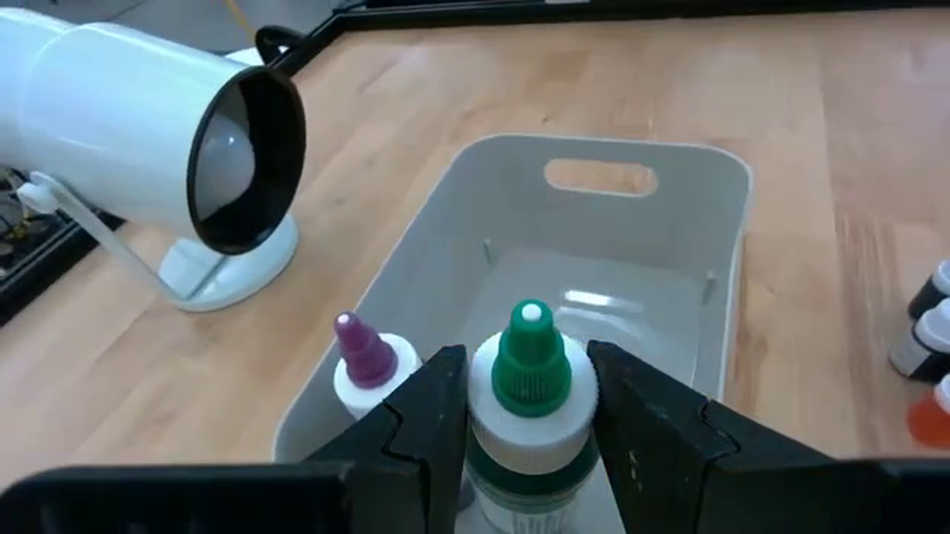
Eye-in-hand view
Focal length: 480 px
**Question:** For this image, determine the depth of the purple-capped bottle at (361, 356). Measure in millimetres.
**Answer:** It's 132 mm away.

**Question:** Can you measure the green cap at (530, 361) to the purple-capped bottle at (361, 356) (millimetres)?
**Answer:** It's about 65 mm.

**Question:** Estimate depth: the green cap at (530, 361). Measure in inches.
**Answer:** Depth: 3 in.

